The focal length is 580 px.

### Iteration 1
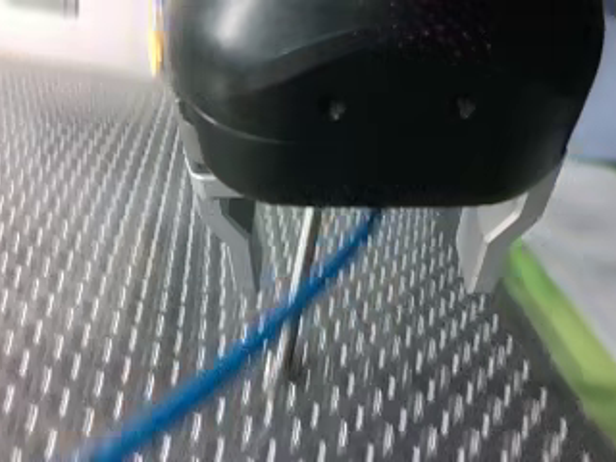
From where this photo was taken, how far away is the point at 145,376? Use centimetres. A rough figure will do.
The point at 145,376 sits about 25 cm away.

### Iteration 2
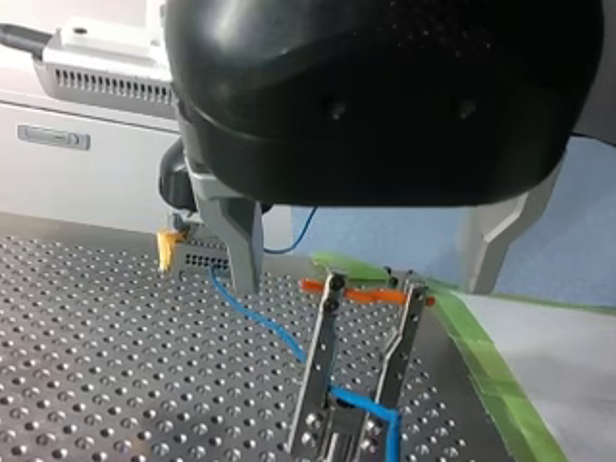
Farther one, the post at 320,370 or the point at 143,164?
The point at 143,164, it's more distant.
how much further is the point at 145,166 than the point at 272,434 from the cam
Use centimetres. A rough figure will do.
The gap is 69 cm.
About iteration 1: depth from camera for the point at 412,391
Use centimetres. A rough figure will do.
The depth is 27 cm.
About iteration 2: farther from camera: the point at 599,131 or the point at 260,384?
The point at 599,131 is the more distant one.

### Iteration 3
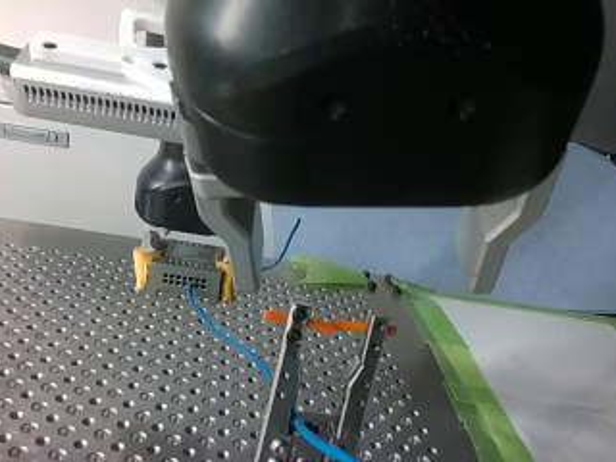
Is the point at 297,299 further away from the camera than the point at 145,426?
yes

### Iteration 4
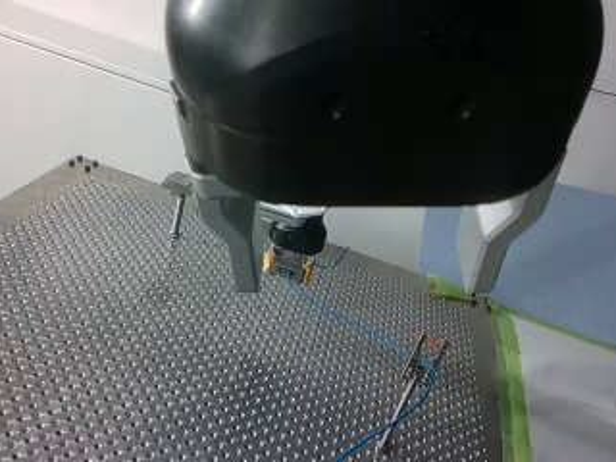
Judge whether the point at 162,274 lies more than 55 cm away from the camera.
yes
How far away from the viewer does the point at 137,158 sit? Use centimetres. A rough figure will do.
Roughly 157 cm from the viewpoint.
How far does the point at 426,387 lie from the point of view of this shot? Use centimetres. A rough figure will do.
The depth is 79 cm.
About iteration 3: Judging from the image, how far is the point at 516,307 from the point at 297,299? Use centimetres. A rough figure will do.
I get 29 cm.
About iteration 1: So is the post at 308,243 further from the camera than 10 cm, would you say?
yes
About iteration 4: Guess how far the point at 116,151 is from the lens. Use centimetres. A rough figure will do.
Its depth is about 157 cm.
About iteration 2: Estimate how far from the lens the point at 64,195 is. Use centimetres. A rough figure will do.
It's 104 cm away.
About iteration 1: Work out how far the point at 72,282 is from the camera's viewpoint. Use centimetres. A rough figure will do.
The point at 72,282 sits about 30 cm away.
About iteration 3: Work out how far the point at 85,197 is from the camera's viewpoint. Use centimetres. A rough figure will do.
About 104 cm from the camera.
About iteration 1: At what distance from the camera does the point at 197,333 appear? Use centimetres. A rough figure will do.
The camera is 28 cm from the point at 197,333.
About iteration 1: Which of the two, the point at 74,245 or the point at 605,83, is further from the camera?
The more distant is the point at 605,83.
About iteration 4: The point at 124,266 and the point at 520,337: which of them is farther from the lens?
The point at 520,337 is the farther one.
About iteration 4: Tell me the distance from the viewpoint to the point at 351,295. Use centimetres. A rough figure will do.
96 cm.
